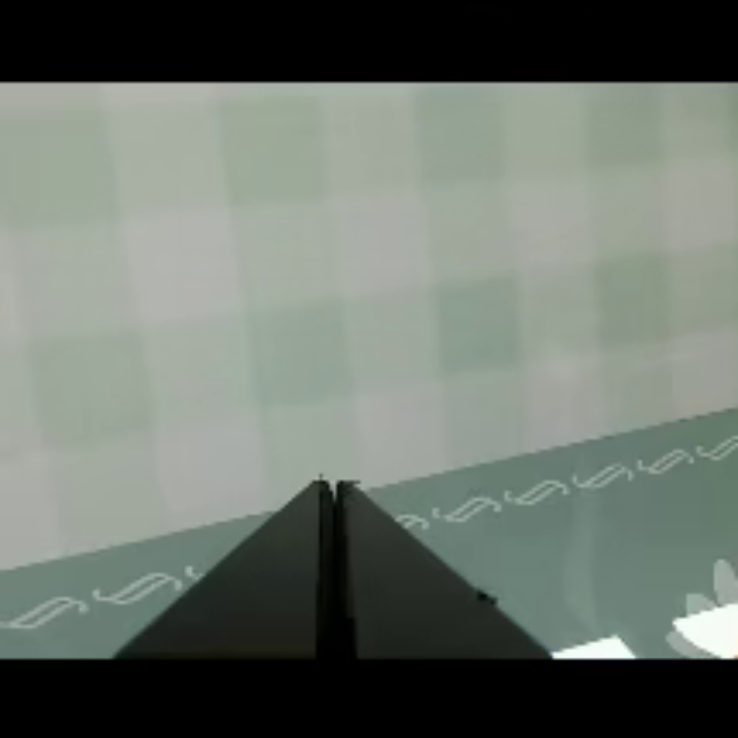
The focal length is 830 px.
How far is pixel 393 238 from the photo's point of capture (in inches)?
12.91

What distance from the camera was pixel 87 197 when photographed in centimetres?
28.5

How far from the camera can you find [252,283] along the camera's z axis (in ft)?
1.014

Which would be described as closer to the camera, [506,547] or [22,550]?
[22,550]

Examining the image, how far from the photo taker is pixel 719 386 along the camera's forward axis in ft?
1.299

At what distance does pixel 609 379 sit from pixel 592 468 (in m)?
0.041

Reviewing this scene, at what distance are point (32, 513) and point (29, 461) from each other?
0.062 ft

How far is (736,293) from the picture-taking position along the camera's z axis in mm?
393

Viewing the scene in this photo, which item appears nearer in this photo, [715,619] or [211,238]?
[211,238]

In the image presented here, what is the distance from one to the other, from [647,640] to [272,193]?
273 mm

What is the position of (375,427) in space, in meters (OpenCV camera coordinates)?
(0.003, 0.024, 0.334)

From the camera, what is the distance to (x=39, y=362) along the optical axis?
0.933ft

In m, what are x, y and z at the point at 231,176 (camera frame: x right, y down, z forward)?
(-0.050, -0.071, 0.302)

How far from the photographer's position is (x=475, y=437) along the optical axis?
0.351 metres

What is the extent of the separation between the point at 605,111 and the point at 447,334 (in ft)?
0.391

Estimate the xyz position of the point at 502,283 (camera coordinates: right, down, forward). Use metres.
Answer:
(0.056, -0.036, 0.348)

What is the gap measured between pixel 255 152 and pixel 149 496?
13.3 cm

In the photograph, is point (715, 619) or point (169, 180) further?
point (715, 619)

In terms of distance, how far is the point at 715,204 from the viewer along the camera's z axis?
0.384 meters

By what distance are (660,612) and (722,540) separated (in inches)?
1.87

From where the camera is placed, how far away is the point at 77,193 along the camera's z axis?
0.931 ft
